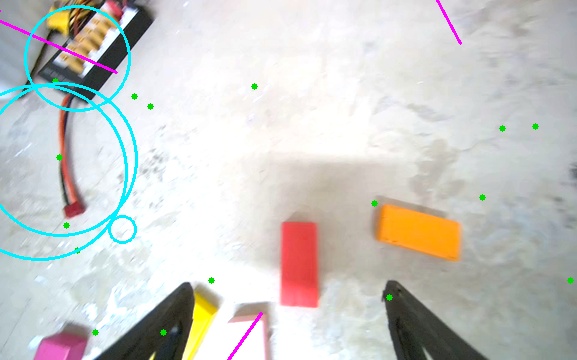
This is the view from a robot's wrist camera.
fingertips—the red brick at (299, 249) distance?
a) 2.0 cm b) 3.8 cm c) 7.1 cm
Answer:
c)
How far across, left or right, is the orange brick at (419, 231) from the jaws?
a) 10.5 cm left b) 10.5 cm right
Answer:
b)
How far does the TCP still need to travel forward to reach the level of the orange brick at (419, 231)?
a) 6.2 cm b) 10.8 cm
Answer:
a)
